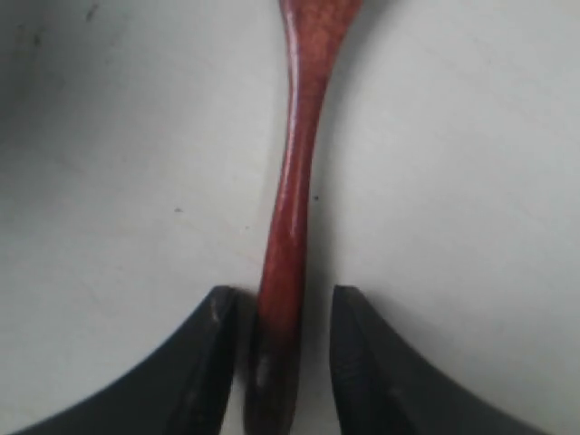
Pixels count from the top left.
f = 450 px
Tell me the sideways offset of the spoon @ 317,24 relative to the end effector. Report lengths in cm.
right by 0.8 cm
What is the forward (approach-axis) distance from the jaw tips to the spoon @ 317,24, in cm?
about 1.4 cm
